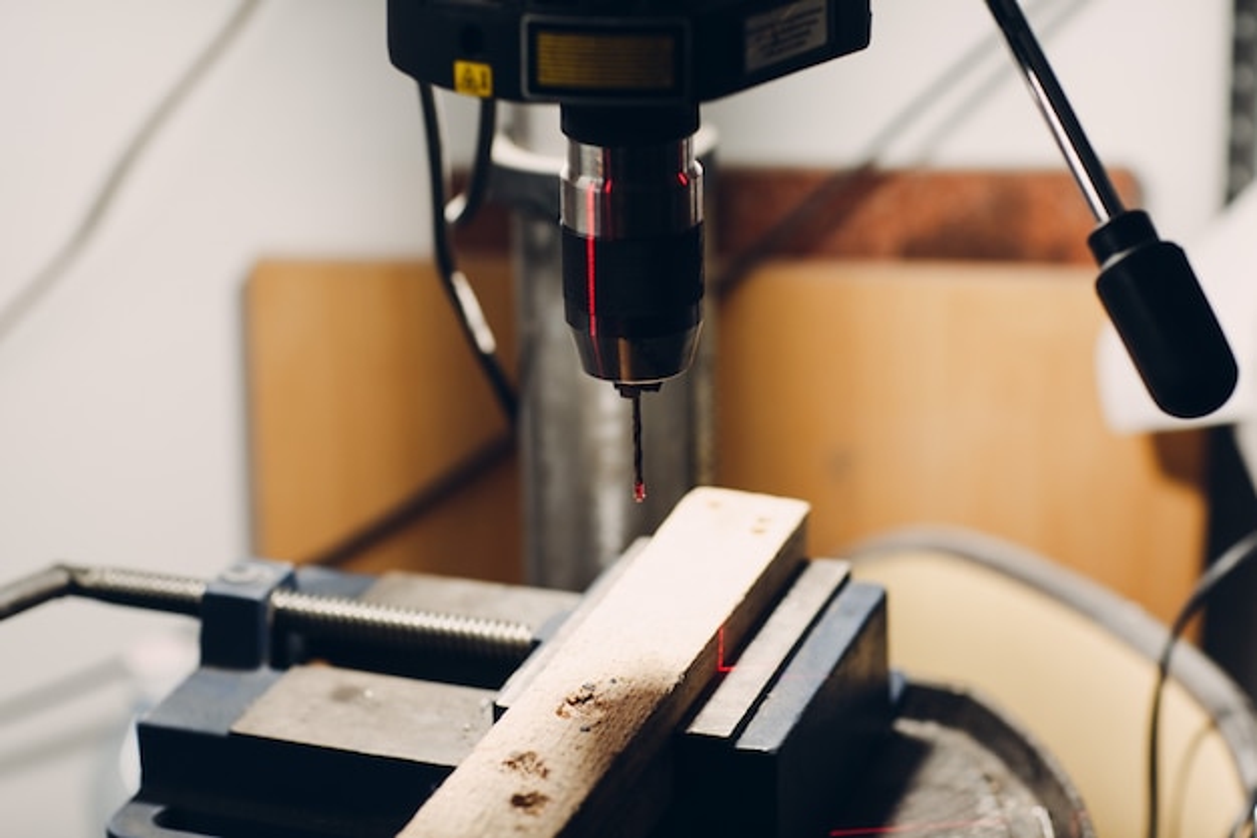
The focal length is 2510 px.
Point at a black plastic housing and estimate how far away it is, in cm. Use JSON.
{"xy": [1163, 316], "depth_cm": 87.1}
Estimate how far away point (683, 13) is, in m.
0.83
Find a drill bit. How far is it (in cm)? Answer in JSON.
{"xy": [637, 449], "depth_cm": 92.6}
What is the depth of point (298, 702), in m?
0.99
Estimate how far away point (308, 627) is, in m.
1.04
